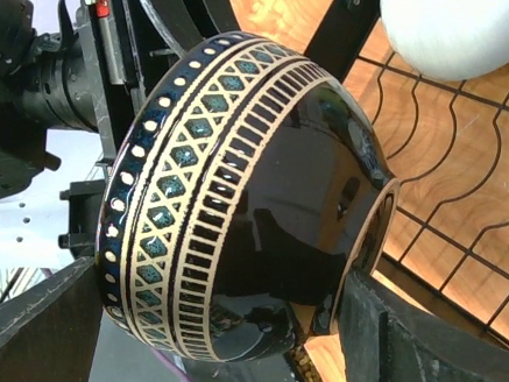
<question>How far away from the viewer does the patterned bowl at [249, 196] sit?</question>
<answer>About 12.4 centimeters.</answer>
<question>The patterned bowl at [249, 196]: how wide?</question>
<answer>About 7.2 centimeters.</answer>
